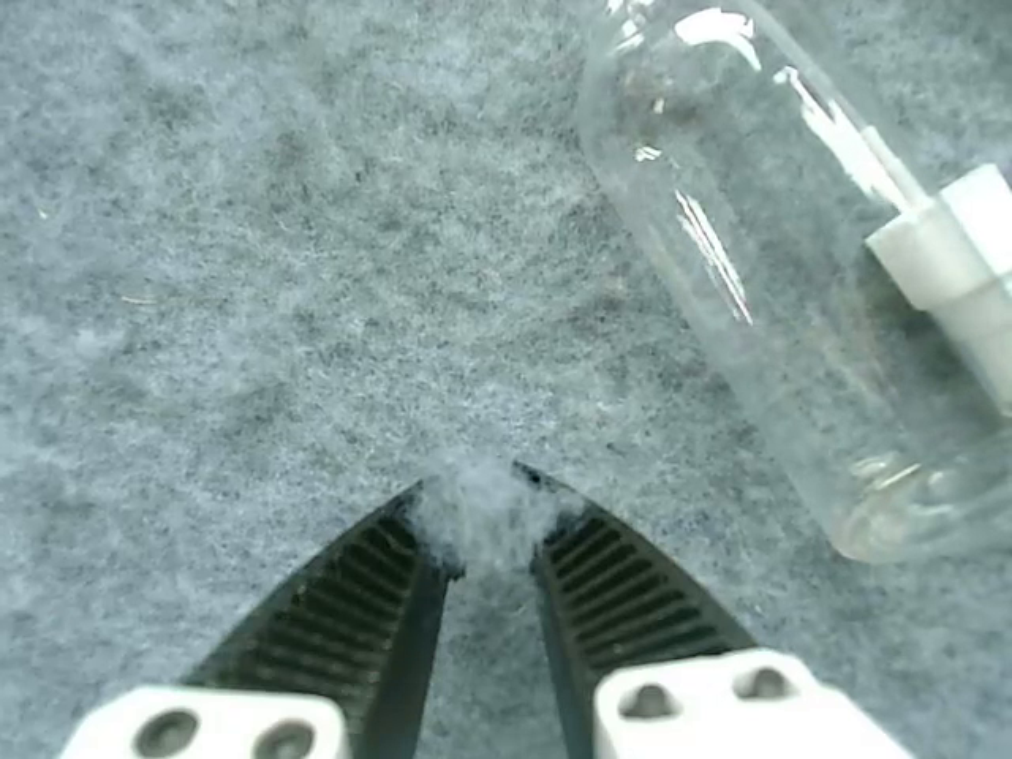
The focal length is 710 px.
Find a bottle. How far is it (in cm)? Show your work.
Position in the image: (842, 288)
Endpoints: (701, 336), (937, 188)
Span in pixels = √((937 - 701)² + (336 - 188)²) = 279 px
True span ≈ 5.5 cm
Depth = focal length · true span / span in pixels = 710 · 5.5 / 279 = 14.0 cm
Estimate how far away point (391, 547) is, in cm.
11.1
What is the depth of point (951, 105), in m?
0.142
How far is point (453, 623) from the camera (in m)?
0.135
